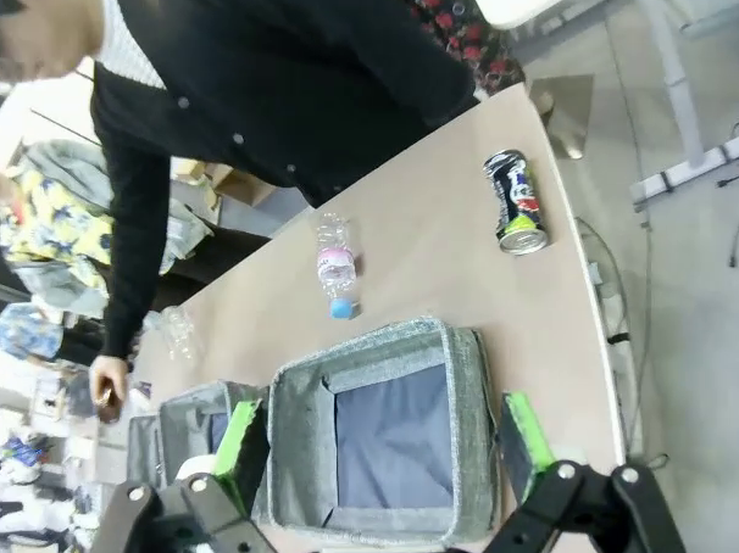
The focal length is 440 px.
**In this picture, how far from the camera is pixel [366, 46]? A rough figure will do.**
Close to 48 cm.

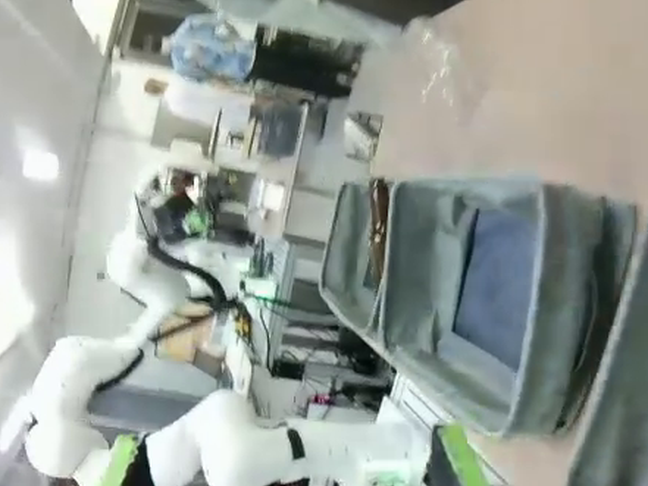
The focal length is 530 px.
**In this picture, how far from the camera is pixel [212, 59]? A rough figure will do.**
Close to 419 cm.

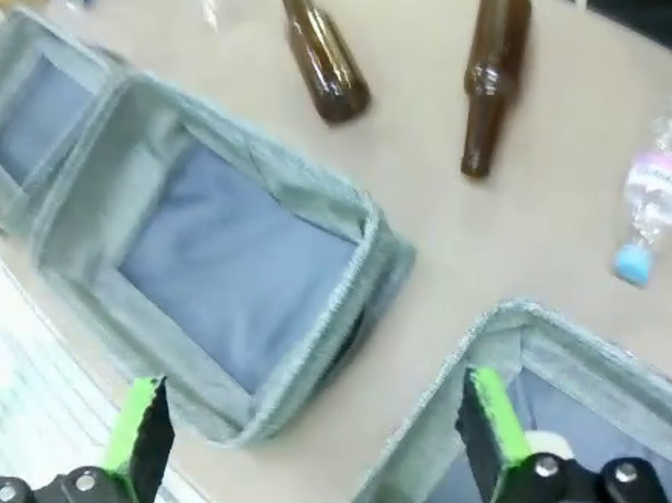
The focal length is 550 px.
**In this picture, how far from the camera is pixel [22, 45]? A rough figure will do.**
Close to 66 cm.

